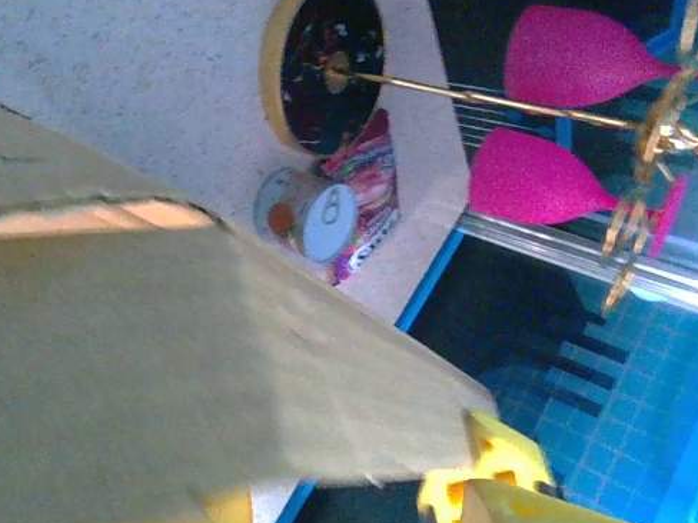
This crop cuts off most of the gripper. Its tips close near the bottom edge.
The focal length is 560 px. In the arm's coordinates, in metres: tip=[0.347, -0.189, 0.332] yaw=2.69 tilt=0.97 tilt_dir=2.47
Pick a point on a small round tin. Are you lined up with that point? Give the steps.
Small round tin: pixel (299, 210)
Spot straight below the gripper: (324, 486)
Gap right in the picture ≈ 0.278 m (measured in the arm's xy plane; from this camera angle, the point appears left of the landing spot)
Gap up in the picture ≈ -0.143 m (measured in the arm's xy plane; from this camera angle, the point appears above the landing spot)
Picture right, in the arm's axes = (cos(yaw), sin(yaw)) = (cos(2.69), sin(2.69)) = (-0.900, 0.436)
Picture up, in the arm's axes = (-sin(yaw), cos(yaw)) = (-0.436, -0.900)
Move = gap right · picture right + gap up · picture up = 0.278 · (-0.900, 0.436) + (-0.143) · (-0.436, -0.900) = (-0.188, 0.250) m
Goal = tip + move = (0.347, -0.189) + (-0.188, 0.250) = (0.159, 0.061) m
Length of the move = √((-0.188)² + 0.250²) = 0.313 m
Lined up (within 0.02 m)? 0.313 ≥ 0.02, so no
